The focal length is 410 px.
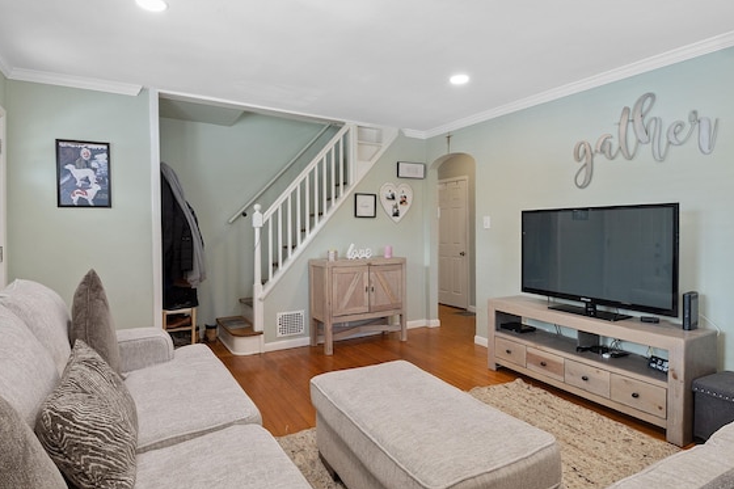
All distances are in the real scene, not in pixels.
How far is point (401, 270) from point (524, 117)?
2.04 meters

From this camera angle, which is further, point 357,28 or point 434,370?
point 434,370

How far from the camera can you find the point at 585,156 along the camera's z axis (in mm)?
3391

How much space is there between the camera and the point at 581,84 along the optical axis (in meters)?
3.36

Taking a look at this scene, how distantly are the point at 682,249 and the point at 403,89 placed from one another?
2459 mm

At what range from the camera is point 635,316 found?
2.99m

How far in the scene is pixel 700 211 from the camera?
8.83ft

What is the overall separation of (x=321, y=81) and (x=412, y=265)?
261 cm

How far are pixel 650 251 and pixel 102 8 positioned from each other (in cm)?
361

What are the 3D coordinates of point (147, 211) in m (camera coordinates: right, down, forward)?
(-1.90, -0.28, 3.66)

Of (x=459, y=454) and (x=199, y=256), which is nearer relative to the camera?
(x=459, y=454)

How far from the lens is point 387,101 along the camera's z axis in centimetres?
397

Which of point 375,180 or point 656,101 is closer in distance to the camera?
point 656,101

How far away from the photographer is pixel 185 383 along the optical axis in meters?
2.06

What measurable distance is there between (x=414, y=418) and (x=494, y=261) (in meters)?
2.93

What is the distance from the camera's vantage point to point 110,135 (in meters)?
3.52

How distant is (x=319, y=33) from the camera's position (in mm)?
2547

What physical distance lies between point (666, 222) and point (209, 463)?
9.40 ft

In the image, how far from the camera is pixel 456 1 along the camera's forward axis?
85.9 inches

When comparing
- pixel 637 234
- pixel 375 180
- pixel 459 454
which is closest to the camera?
pixel 459 454

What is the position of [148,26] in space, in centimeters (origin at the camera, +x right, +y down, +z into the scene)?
(-129, -129, 249)

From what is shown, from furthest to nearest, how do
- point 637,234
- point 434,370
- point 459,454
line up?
point 434,370, point 637,234, point 459,454

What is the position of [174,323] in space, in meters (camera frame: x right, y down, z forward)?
(-1.92, 0.79, 4.25)
